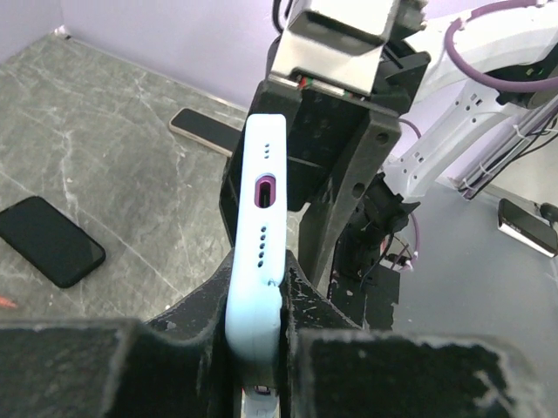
> what depth is pixel (467, 160) at
Report lengths in mm. Digits only.
858
> Compare the depth of pixel (463, 255) and pixel (498, 122); which is closer to the camera?
pixel (498, 122)
> So how far away from us is pixel (461, 309) in this picture? Report lengths in mm. Digits only.
677
> If I'm looking through this camera, how far away is pixel (297, 99)? Report lengths in mm. Digits only.
193
> What is the depth separation between pixel (310, 144) and pixel (489, 296), the farther of the two? Report lengths in mm. Digits only.
486
> What distance separates pixel (310, 144) from pixel (467, 160)? Report lengths in mm. Digits only.
754
> What is the Euclidean distance between pixel (297, 99) and pixel (498, 122)? Report lengths in mm. Digits only.
397
